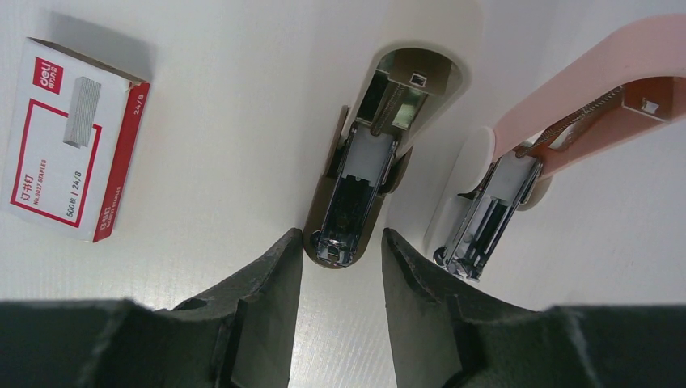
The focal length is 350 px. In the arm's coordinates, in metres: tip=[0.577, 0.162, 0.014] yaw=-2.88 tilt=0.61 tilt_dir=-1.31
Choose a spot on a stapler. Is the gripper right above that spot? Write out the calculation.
Stapler: at (632, 78)
Where the gripper would land: (341, 234)
Gap right in the image: about 0.065 m
Gap up in the image: about 0.061 m
Image right, in the arm's axes = (cos(yaw), sin(yaw)) = (cos(-2.88), sin(-2.88)) = (-0.966, -0.259)
Image up, in the arm's axes = (-sin(yaw), cos(yaw)) = (0.259, -0.966)
Move = gap right * image right + gap up * image up = 0.065 * (-0.966, -0.259) + 0.061 * (0.259, -0.966) = (-0.047, -0.076) m
New position = tip + move = (0.577, 0.162) + (-0.047, -0.076) = (0.530, 0.086) m
Distance to move = sqrt((-0.047)^2 + (-0.076)^2) = 0.089 m
Lined up (within 0.02 m)? 0.089 >= 0.02, so no
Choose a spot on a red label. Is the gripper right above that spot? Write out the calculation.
Red label: at (48, 72)
Where the gripper would land: (341, 234)
Gap right in the image: about -0.102 m
Gap up in the image: about 0.066 m
Image right, in the arm's axes = (cos(yaw), sin(yaw)) = (cos(-2.88), sin(-2.88)) = (-0.966, -0.259)
Image up, in the arm's axes = (-sin(yaw), cos(yaw)) = (0.259, -0.966)
Move = gap right * image right + gap up * image up = -0.102 * (-0.966, -0.259) + 0.066 * (0.259, -0.966) = (0.116, -0.037) m
New position = tip + move = (0.577, 0.162) + (0.116, -0.037) = (0.693, 0.125) m
Distance to move = sqrt(0.116^2 + (-0.037)^2) = 0.122 m
Lined up (within 0.02 m)? 0.122 >= 0.02, so no
